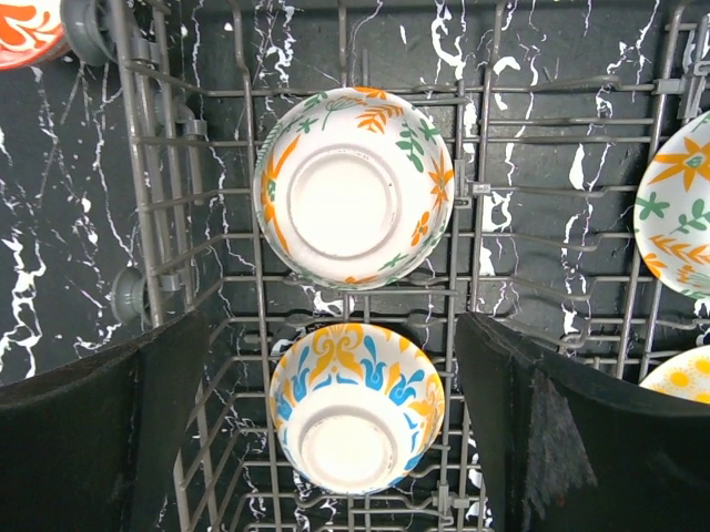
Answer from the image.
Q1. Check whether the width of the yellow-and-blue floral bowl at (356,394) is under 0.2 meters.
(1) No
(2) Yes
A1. 2

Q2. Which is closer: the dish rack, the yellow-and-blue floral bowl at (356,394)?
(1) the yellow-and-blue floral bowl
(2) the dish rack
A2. 1

